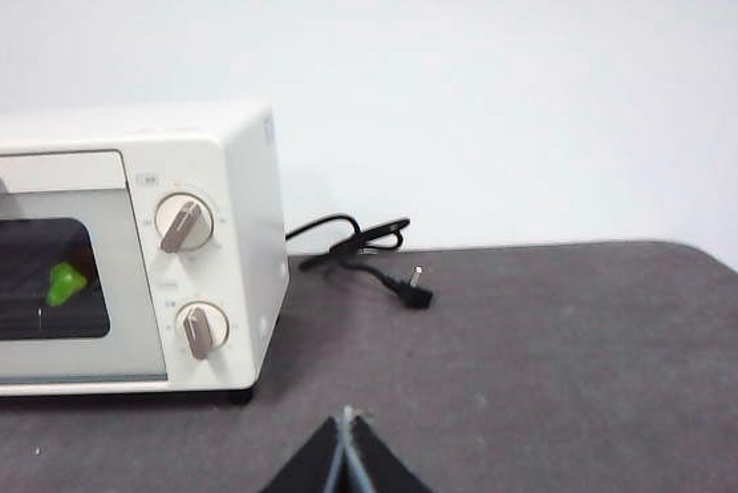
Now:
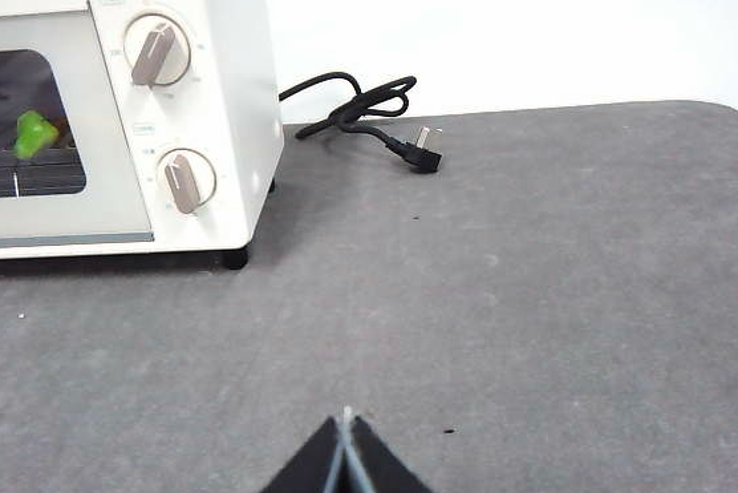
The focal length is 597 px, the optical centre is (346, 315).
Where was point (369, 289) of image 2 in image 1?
hidden
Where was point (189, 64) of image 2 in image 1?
[211, 233]
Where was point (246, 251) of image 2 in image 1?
[251, 389]
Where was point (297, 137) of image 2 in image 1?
[300, 269]
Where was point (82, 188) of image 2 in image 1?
[105, 333]
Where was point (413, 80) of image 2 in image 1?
[407, 221]
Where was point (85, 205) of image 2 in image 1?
[106, 348]
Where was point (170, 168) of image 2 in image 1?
[189, 320]
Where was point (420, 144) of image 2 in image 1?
[413, 283]
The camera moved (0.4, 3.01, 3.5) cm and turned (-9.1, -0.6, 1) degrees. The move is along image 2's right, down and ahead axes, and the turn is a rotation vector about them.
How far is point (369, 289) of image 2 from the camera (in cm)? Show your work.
Same point in image 1: hidden, so can't triangulate
Depth by eye: about 40.4 cm
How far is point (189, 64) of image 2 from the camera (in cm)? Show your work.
Same point in image 1: (211, 233)
Lens distortion: small
Corrected for the turn = (211, 233) rotated by (9.1, 0.6, -1) degrees = (211, 136)
Parallax in y = 136 - 64 = 72 px
Pixels from centre = 136 - 315 = -179 px
Depth = (focal length * move down - pixels from centre * move ahead) / parallax = (597 * 3.01 - (-179) * 3.5) / 72 = (1796.97 - (-626.5)) / 72 = 2423.47 / 72 = 33.7 cm
